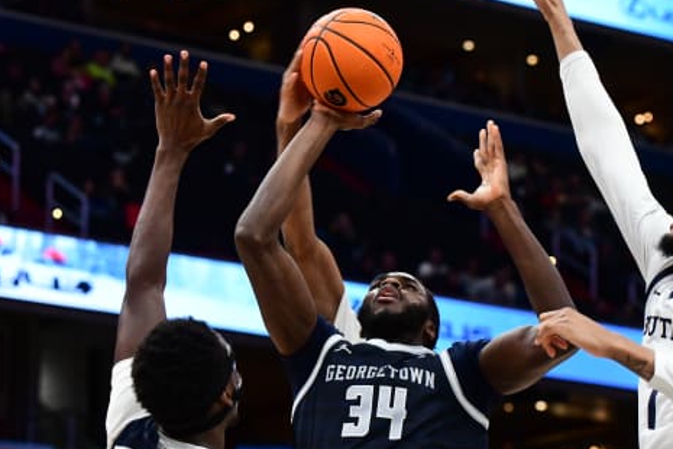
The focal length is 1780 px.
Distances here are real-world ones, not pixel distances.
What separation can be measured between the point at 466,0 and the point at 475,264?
4.49m

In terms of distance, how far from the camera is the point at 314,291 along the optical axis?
5.70 m

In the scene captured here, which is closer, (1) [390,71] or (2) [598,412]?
(1) [390,71]

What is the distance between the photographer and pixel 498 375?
492 cm

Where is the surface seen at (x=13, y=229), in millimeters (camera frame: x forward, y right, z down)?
(19291, -3510, 55)

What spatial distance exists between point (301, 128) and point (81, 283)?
49.1ft

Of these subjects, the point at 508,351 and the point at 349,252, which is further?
the point at 349,252

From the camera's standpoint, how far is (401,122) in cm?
2632

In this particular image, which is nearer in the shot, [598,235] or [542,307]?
[542,307]

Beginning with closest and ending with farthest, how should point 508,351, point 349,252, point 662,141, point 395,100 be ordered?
point 508,351, point 349,252, point 395,100, point 662,141

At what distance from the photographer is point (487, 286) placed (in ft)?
75.6

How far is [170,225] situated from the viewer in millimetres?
4673

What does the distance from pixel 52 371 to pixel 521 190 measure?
7.43m

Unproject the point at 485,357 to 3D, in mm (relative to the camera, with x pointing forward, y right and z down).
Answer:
(4927, 412, 366)

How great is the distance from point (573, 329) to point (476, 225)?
21066 millimetres

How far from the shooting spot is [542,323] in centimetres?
435

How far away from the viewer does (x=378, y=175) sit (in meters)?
25.9

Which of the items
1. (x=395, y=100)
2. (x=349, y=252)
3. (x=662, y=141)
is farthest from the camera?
(x=662, y=141)

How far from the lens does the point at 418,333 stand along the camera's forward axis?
5.12 meters

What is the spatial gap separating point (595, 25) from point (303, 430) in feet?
74.6

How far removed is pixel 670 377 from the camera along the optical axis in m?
4.32

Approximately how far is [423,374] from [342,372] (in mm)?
229

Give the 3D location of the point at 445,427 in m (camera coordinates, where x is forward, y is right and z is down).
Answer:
(4.93, 0.30, 0.56)
